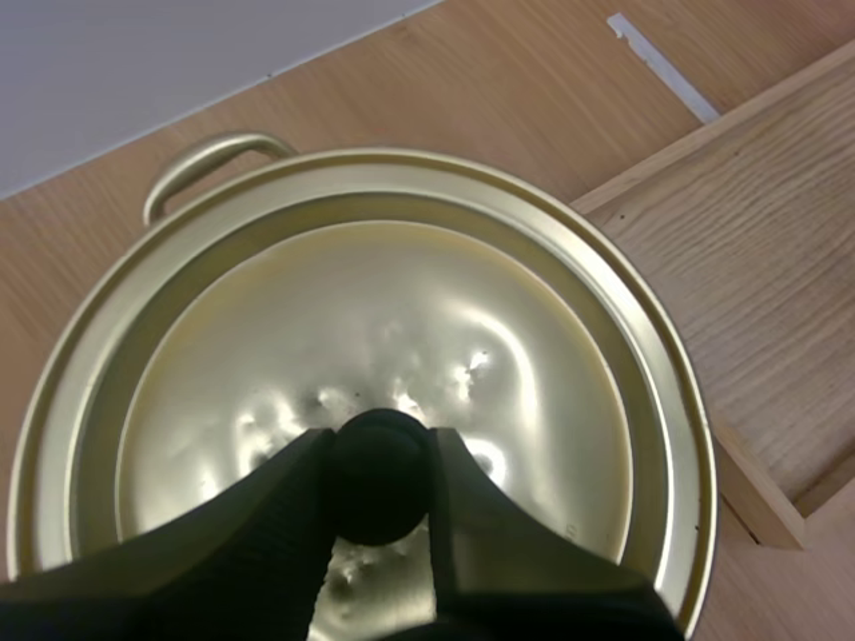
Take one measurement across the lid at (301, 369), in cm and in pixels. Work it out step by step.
True size ≈ 18.0 cm
Endpoints: (57, 348), (700, 404)
Size in the image = sqrt((700 - 57)^2 + (404 - 348)^2) = 645 px
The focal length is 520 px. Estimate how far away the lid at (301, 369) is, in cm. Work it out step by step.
Depth = focal length * true size / size in the image = 520 * 18.0 / 645 = 14.5 cm
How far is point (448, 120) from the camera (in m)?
0.268
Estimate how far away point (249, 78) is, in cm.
26.5
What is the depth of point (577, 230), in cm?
16.2
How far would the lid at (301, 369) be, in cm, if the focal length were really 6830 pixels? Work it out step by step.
Depth = focal length * true size / size in the image = 6830 * 18.0 / 645 = 190.6 cm
